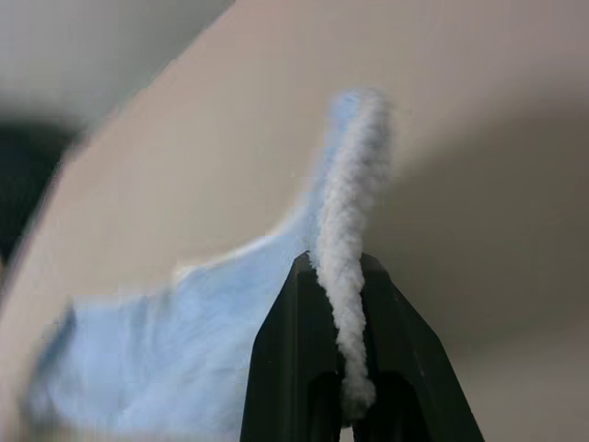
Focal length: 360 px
the surface at column 134, row 376 vs the surface at column 320, row 281 depth delta: 0.199 m
farthest of the surface at column 400, row 294 and the surface at column 105, row 386: the surface at column 105, row 386
camera depth of the surface at column 375, row 174: 0.076 m
depth of the surface at column 321, row 284: 0.068 m
sensor-to-surface at column 388, row 307 distance: 0.065 m
